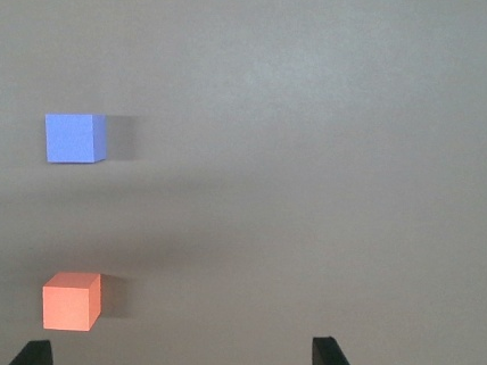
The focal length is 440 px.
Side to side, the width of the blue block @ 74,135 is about 7 centimeters.
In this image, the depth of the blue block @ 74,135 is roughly 55 centimeters.
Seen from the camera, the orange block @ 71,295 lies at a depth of 58 centimeters.
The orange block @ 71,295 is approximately 8 centimeters in width.
